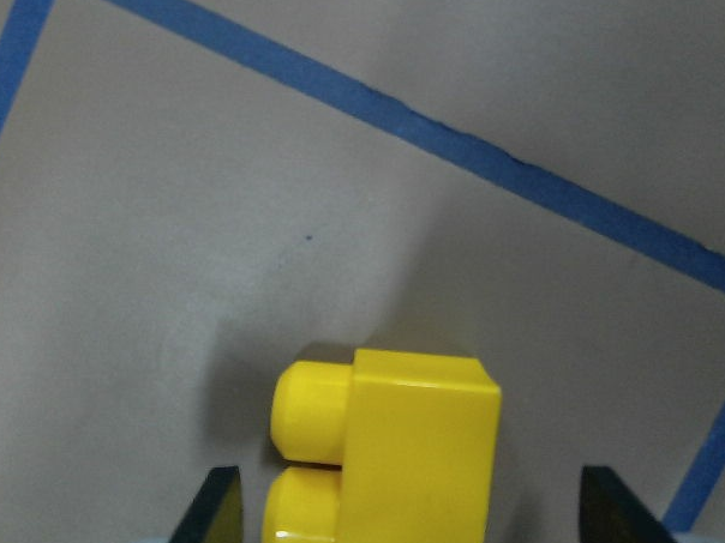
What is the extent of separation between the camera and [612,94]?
162 mm

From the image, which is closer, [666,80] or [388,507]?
[388,507]

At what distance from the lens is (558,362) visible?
16.9 centimetres

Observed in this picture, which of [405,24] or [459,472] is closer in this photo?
[459,472]

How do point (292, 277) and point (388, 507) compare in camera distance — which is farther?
point (292, 277)

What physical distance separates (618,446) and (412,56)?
5.27 inches

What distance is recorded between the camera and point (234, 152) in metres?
0.164

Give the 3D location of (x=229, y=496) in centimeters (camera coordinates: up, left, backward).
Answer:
(-5.4, 3.2, -13.4)

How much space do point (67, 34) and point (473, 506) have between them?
0.562 ft

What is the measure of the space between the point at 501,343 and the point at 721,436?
0.076 metres

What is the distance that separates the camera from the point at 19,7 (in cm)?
16.0

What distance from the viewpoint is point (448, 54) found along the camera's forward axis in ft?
0.530

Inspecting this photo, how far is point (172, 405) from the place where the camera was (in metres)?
0.170

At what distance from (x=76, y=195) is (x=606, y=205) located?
0.514 feet

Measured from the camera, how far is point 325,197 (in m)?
0.165

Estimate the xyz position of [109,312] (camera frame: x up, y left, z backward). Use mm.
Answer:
(-12, 75, -167)

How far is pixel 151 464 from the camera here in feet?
0.561

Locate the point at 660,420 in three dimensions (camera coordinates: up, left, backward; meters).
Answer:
(-0.046, -0.092, -0.170)

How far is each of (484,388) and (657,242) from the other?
0.074m

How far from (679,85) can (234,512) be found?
0.172 meters

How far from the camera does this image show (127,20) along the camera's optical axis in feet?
0.527
